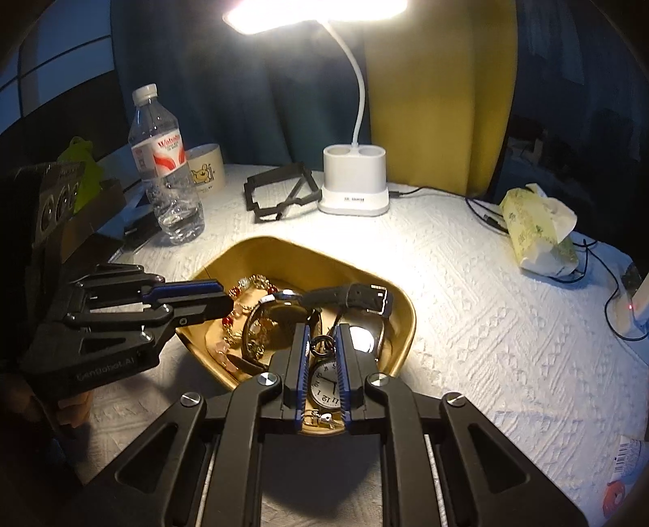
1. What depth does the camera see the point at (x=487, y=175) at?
31.8 cm.
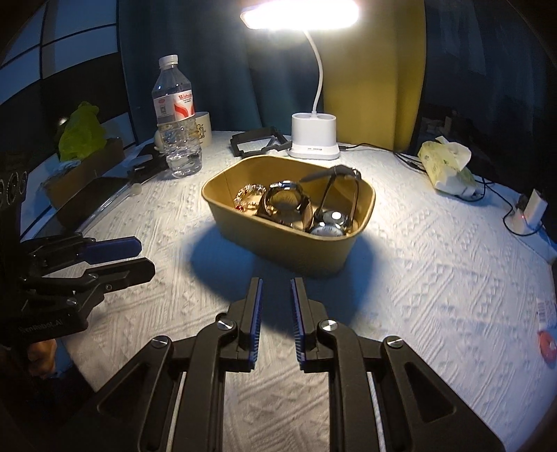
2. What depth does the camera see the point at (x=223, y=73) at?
42.9 cm.
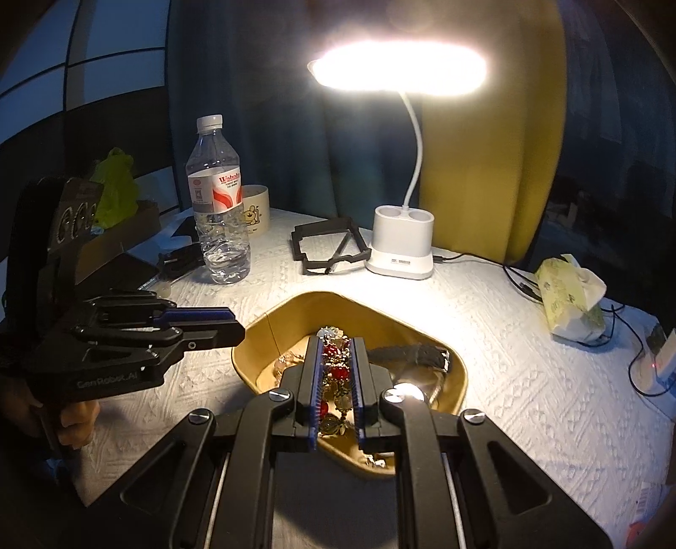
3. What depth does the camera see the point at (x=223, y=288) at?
33.2 cm.
